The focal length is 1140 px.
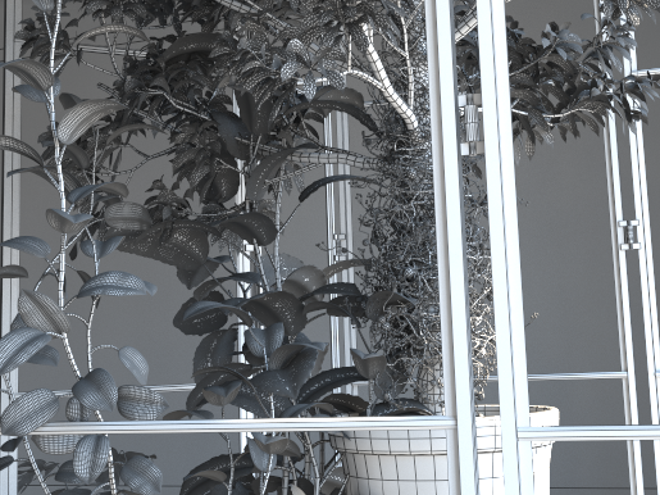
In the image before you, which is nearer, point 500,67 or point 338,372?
point 500,67

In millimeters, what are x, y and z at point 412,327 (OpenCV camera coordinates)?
(201, 195, 2804)

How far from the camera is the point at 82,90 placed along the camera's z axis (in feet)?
30.2

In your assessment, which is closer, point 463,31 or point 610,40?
point 463,31

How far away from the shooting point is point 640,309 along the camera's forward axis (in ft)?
24.6

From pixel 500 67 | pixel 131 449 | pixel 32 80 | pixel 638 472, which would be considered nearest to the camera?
pixel 500 67

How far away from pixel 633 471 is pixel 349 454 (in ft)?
5.68

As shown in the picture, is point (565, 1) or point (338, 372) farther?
point (565, 1)

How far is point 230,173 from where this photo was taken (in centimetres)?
342

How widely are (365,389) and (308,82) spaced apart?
606 cm

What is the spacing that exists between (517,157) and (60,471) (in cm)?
171

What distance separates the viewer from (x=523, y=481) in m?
1.89

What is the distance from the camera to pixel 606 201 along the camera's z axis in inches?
300

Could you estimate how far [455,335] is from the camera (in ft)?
6.36

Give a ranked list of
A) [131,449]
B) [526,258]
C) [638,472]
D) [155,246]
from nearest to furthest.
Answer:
[155,246] < [638,472] < [526,258] < [131,449]

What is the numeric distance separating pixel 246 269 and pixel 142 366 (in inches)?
61.1

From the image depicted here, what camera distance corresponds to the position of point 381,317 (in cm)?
276

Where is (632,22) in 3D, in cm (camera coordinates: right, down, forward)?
(67, -50, 247)

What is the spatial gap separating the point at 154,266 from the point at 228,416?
1295mm

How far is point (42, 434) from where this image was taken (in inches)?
87.9

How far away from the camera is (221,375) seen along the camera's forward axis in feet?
10.2

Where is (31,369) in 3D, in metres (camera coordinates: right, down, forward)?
(-2.37, 0.96, 9.18)

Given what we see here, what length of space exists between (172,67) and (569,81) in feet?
3.83
